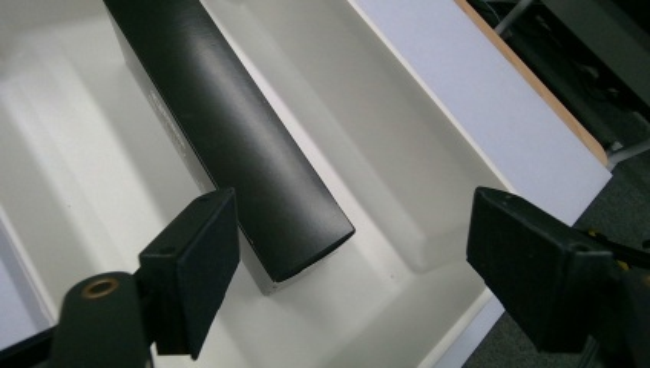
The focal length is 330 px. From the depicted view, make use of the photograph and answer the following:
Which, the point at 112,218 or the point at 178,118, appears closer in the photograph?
the point at 178,118

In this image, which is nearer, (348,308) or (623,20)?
(348,308)

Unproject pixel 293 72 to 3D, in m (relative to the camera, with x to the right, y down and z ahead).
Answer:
(-0.025, -0.090, 0.270)

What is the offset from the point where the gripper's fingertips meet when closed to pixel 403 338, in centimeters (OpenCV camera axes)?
(2.9, 6.7, 4.7)

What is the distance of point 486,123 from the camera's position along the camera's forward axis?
32.9cm

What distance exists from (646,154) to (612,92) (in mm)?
370

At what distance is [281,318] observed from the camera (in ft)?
0.643

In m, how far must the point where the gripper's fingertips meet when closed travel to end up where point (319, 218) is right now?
0.056

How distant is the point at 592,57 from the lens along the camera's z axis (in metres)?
1.791

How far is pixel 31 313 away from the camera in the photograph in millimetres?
161

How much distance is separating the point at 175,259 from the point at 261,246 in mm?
91

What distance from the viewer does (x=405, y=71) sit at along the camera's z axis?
7.76 inches

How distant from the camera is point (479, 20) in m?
0.412

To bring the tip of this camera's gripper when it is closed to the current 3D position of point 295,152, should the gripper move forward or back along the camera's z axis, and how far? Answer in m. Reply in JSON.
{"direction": "forward", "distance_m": 0.064}

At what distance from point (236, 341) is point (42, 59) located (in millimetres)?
216

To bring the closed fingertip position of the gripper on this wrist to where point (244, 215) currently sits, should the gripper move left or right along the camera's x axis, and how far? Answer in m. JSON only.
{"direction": "left", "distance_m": 0.046}

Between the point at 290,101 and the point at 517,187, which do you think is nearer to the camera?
the point at 290,101

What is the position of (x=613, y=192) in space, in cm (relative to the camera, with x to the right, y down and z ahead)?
(132.3, 4.0, 151.1)

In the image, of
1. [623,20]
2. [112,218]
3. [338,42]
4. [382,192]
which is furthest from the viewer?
[623,20]

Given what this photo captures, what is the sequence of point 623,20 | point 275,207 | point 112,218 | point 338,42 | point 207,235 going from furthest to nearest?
point 623,20
point 338,42
point 112,218
point 275,207
point 207,235

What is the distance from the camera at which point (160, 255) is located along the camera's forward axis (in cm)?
6.4

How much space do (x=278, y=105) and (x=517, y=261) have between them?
21.2 cm

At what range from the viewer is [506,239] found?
0.263 ft

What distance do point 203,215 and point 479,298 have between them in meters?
0.127

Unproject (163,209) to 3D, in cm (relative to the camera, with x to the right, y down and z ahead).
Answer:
(-9.7, 1.5, 20.0)

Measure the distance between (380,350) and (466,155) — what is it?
115 millimetres

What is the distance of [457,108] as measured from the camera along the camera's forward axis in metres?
0.325
